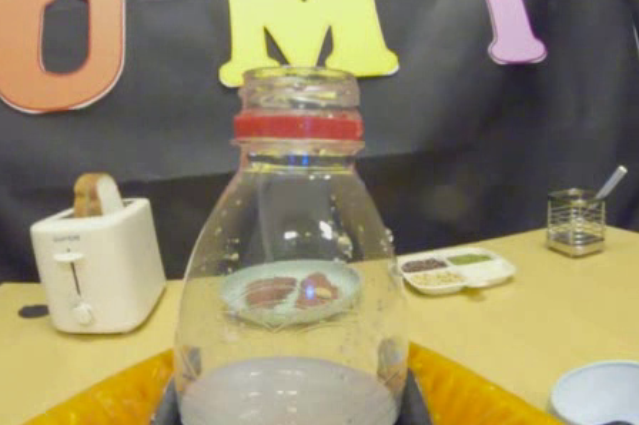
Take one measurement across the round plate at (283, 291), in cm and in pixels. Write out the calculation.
True span ~ 2.9 cm
Edge pixels: (224, 298), (358, 287)
Span in pixels = sqrt((358 - 224)**2 + (298 - 287)**2) = 134 px
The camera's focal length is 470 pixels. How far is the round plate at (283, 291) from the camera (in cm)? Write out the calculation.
Distance from the camera = focal length * true span / span in pixels = 470 * 2.9 / 134 = 10.2 cm
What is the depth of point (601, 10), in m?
0.94
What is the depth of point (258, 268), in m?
0.10
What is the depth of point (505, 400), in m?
0.10
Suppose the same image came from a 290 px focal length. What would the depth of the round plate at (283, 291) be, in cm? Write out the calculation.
Distance from the camera = focal length * true span / span in pixels = 290 * 2.9 / 134 = 6.3 cm
